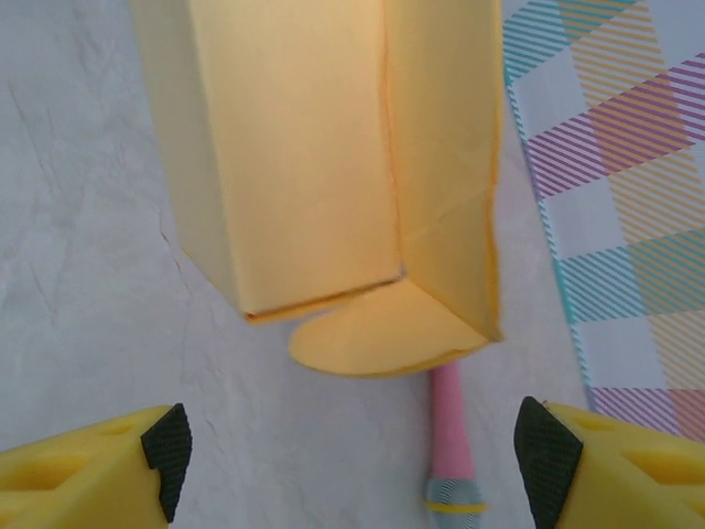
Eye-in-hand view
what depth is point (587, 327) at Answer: About 0.570 m.
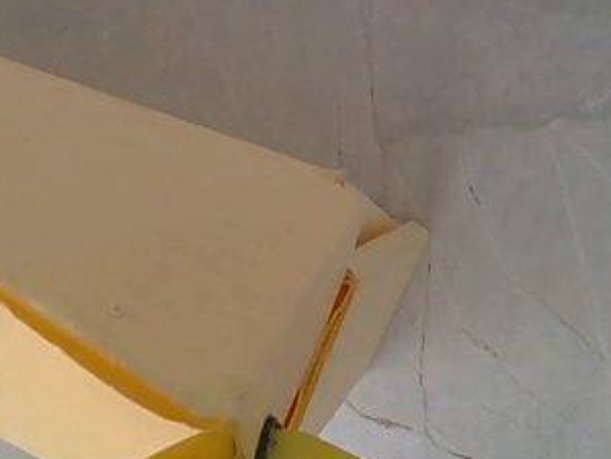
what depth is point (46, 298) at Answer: About 0.099 m.
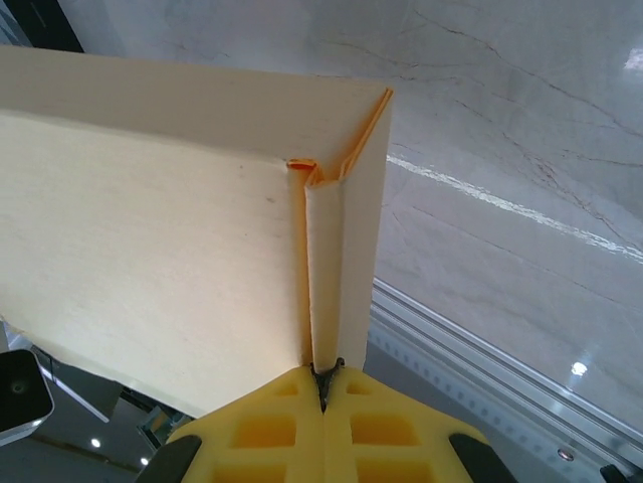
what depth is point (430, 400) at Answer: About 0.410 m.
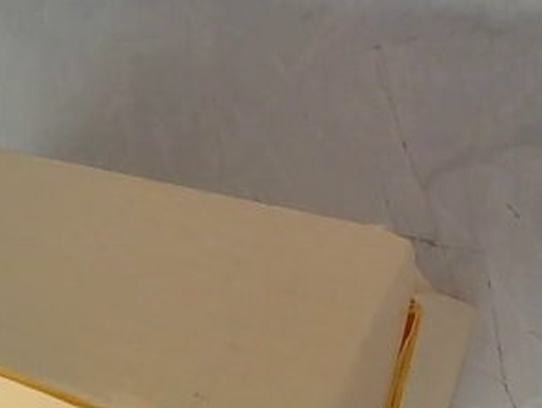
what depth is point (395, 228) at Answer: About 0.200 m.
